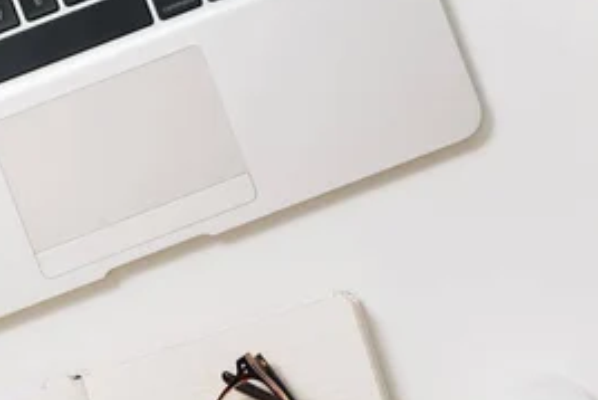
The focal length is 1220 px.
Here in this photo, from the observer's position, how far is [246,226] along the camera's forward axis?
623 mm

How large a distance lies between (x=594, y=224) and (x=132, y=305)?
241 mm

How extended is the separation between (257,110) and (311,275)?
0.09m

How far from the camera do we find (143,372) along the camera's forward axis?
2.05 feet

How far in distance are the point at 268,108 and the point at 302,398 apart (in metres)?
0.15

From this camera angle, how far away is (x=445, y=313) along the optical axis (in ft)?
2.04

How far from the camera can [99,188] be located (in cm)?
61

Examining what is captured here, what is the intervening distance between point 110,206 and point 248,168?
7 cm

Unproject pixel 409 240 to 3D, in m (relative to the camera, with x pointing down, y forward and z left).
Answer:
(0.02, 0.62, -0.06)

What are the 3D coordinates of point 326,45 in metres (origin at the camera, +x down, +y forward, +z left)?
(-0.08, 0.60, -0.01)

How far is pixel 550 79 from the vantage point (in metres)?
0.62

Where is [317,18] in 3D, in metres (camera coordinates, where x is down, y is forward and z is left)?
(-0.09, 0.60, -0.01)

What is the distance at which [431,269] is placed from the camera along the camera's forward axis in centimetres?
62

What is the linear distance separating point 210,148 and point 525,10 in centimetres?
18

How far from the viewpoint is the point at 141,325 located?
63 cm

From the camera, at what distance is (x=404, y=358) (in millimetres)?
624

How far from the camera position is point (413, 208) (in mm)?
620

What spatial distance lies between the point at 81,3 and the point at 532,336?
0.28 m
